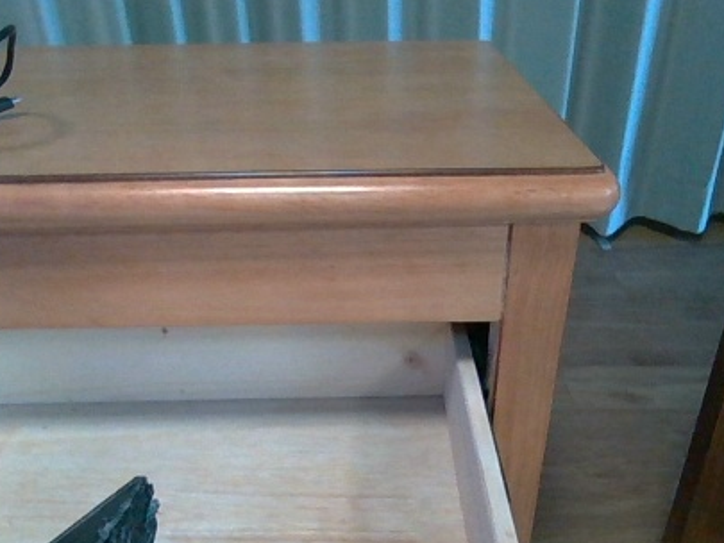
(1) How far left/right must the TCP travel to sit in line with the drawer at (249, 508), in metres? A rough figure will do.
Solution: 0.09 m left
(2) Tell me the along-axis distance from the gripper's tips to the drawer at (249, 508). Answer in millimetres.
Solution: About 249 mm
